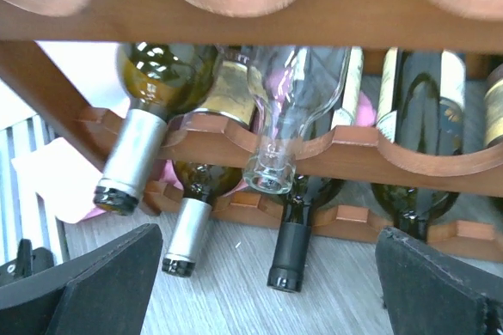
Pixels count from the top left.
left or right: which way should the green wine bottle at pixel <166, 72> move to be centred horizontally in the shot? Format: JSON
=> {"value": "right"}
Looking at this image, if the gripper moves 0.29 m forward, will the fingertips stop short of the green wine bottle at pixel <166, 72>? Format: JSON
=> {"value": false}
